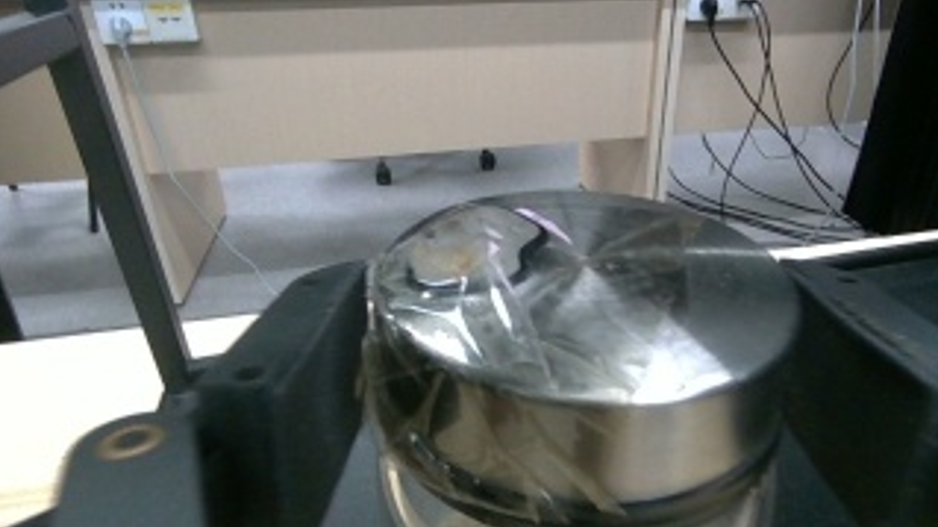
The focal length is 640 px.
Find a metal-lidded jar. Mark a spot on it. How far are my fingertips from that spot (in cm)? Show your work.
Where the fingertips would meet: pixel (574, 298), depth: about 11.4 cm
Metal-lidded jar: pixel (583, 316), depth: about 6.3 cm
Forward = object depth - fingertip depth = 6.3 - 11.4 = -5.1 cm
Right of the fingertips: about -0.3 cm
Down from the fingertips: about -0.2 cm
Distance = sqrt(forward^2 + right^2 + down^2) = sqrt((-5.1)^2 + (-0.3)^2 + (-0.2)^2) = 5.1 cm
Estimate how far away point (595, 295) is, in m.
0.066
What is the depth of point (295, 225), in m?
1.920
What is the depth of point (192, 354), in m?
0.239
